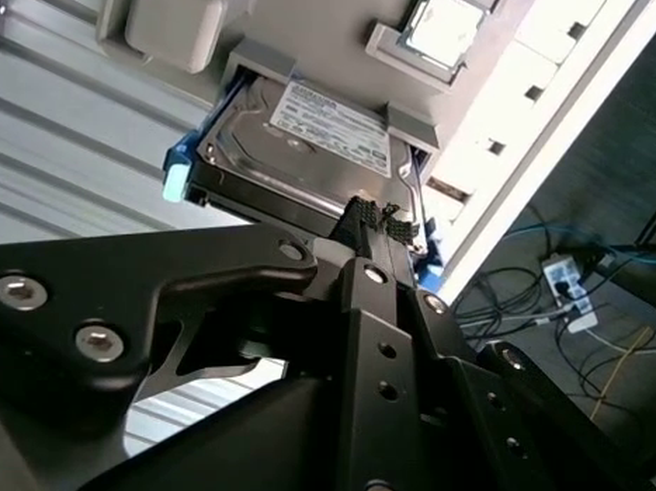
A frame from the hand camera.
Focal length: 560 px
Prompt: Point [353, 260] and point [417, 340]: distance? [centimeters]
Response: approx. 2.3 centimeters

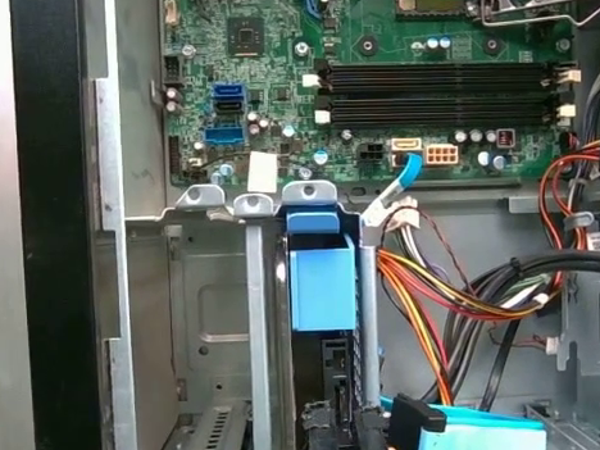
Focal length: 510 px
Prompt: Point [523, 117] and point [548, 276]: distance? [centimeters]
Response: approx. 9.5 centimeters

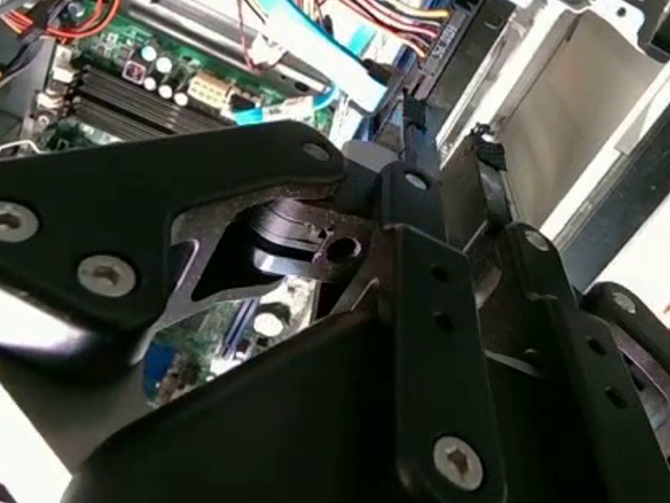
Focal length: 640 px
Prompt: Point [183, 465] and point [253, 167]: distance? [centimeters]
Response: approx. 4.7 centimeters

